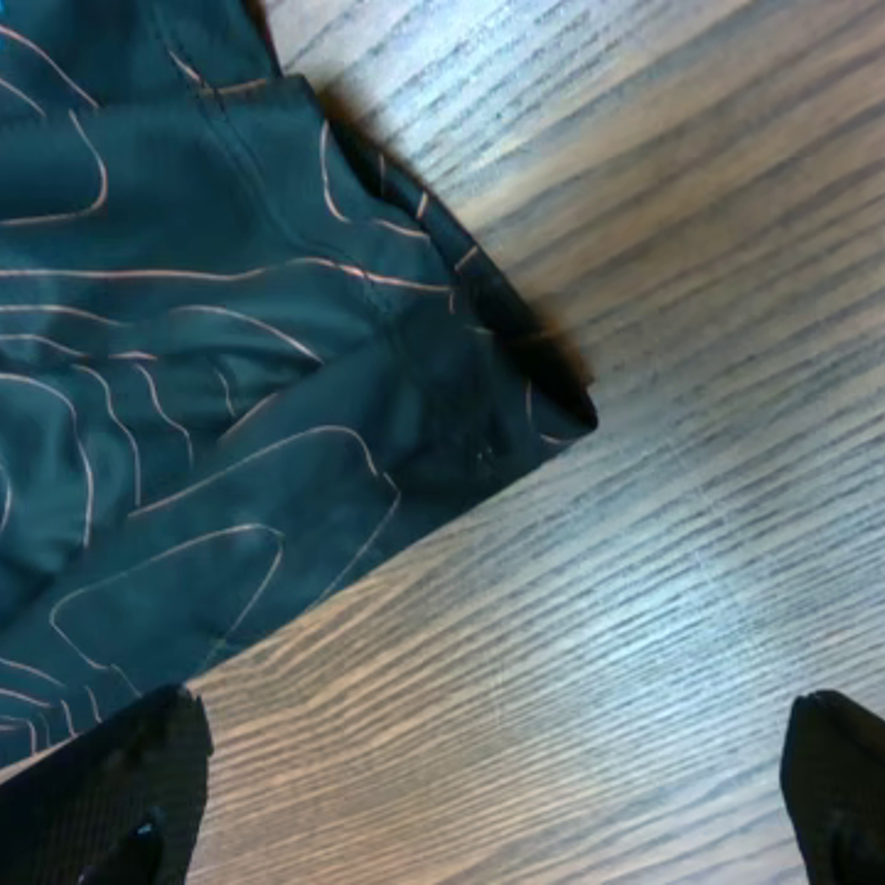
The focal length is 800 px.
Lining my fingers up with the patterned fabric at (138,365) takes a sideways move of 8.1 cm to the left.
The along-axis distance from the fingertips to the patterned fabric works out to 9.8 cm.
